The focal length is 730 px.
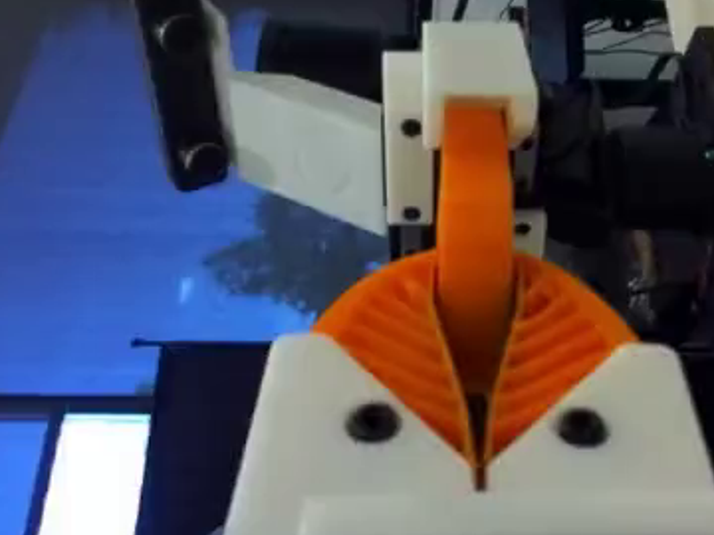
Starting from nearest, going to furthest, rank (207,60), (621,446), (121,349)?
(621,446) < (207,60) < (121,349)

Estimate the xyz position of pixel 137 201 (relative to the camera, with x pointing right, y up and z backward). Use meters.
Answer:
(-0.807, 0.253, -2.848)

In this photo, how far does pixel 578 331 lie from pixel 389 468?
5.0cm

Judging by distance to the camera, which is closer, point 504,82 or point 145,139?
point 504,82

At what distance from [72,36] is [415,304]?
10.806 ft

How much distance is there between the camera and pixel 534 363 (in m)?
0.136

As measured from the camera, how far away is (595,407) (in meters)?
0.121

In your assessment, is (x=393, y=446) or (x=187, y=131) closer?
(x=393, y=446)

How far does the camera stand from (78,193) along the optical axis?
2.875 m

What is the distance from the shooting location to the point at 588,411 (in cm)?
12.0

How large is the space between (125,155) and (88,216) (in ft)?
0.893

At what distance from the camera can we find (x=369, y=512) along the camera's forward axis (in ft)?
0.312

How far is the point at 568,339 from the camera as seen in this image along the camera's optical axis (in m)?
0.139

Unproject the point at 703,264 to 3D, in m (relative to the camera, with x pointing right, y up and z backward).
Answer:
(0.216, 0.001, -0.430)

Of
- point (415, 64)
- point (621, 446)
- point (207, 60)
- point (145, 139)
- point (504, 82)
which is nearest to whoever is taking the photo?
point (621, 446)

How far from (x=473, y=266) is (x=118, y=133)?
2979 millimetres

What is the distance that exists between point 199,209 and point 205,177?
250.8 centimetres

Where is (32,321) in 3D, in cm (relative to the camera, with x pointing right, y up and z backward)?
(-112.5, -18.6, -275.3)

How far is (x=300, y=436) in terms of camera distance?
122 millimetres

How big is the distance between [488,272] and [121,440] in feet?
8.726

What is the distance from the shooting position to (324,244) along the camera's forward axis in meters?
2.733

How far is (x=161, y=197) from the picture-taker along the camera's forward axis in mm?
2846
